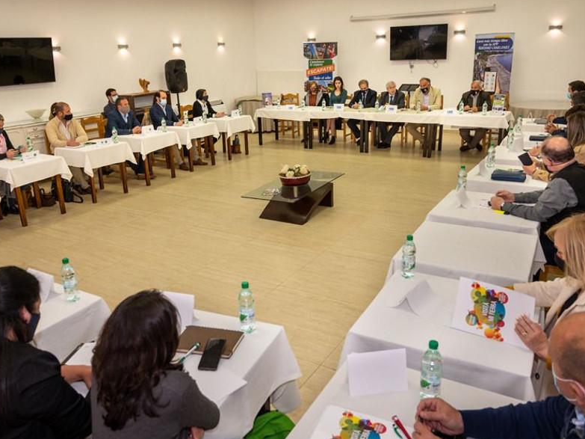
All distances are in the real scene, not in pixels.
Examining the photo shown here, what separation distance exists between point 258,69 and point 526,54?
21.1 ft

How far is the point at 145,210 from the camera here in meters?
6.04

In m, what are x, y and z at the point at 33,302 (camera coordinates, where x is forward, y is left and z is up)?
(1.71, 0.88, -0.28)

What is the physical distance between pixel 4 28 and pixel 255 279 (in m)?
6.33

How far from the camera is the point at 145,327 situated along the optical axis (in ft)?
4.65

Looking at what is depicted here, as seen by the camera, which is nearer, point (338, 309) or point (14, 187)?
point (338, 309)

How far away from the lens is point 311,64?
12.0 metres

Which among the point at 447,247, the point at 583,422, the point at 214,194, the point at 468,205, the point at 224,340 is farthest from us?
the point at 214,194

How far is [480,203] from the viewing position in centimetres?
367

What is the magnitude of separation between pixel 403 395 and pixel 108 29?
9.30 m

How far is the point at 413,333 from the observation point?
2.07 m

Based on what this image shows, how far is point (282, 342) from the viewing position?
7.23 feet

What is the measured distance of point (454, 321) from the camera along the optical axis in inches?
82.7

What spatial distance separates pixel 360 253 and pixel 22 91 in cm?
634

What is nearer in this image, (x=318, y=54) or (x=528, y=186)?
(x=528, y=186)

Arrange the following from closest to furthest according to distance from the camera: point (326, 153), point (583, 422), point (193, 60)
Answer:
point (583, 422) → point (326, 153) → point (193, 60)

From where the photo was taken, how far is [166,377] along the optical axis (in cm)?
142

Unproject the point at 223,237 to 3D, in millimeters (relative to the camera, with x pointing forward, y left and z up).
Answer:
(5090, 703, -181)

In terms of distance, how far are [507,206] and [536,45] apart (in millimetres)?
7878

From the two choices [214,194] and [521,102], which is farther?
[521,102]

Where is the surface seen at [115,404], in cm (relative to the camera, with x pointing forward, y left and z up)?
(137, 48, -50)

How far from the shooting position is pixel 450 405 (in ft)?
4.97

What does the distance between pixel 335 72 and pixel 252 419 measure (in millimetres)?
10758
